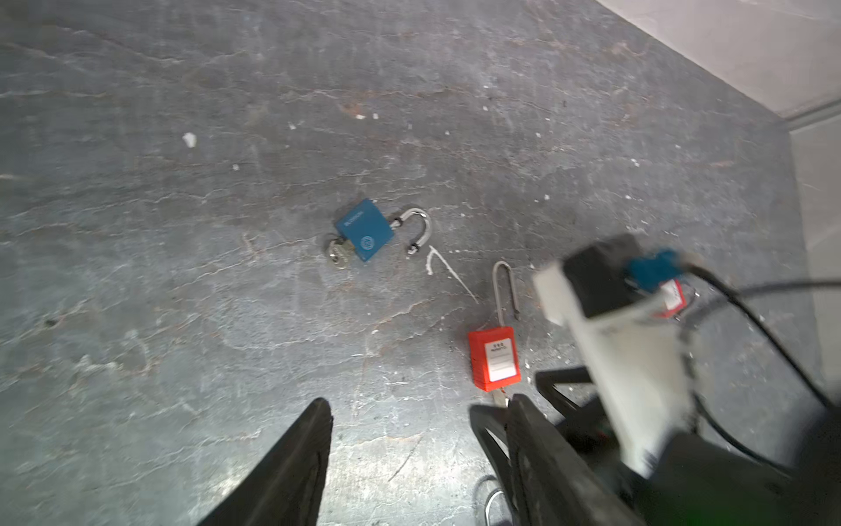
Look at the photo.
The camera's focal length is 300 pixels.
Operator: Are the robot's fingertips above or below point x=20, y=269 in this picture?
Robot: below
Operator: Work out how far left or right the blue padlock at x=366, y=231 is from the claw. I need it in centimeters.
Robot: left by 4.0 cm
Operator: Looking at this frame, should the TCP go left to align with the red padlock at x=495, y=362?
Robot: nope
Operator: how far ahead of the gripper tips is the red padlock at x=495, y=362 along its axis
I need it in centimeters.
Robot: roughly 12.7 cm
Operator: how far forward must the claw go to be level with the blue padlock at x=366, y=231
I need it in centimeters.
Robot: roughly 15.9 cm
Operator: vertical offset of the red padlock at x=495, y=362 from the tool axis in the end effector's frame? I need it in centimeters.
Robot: down by 11.0 cm
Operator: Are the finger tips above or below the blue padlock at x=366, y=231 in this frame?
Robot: below
